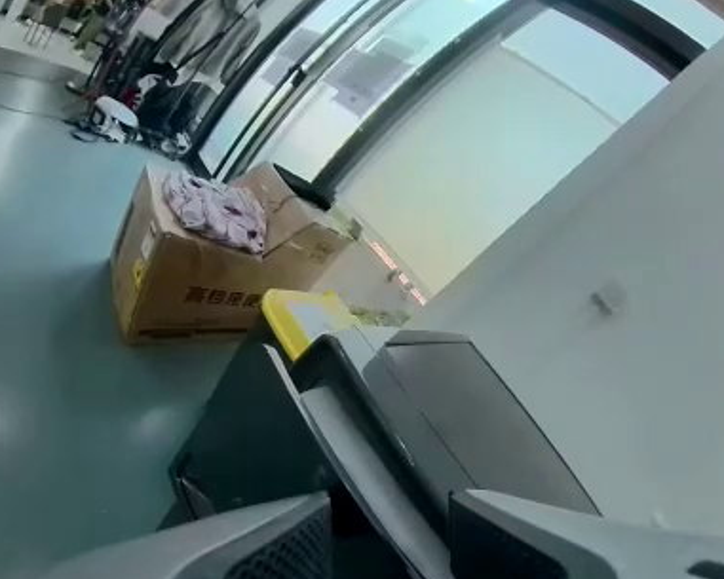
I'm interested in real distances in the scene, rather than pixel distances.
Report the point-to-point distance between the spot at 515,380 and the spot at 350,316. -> 58.8 centimeters
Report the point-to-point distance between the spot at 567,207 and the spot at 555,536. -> 98.9 centimeters
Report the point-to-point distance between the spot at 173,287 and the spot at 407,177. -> 112.2 centimeters
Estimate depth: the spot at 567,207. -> 77.3 centimeters
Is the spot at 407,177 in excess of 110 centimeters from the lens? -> Yes
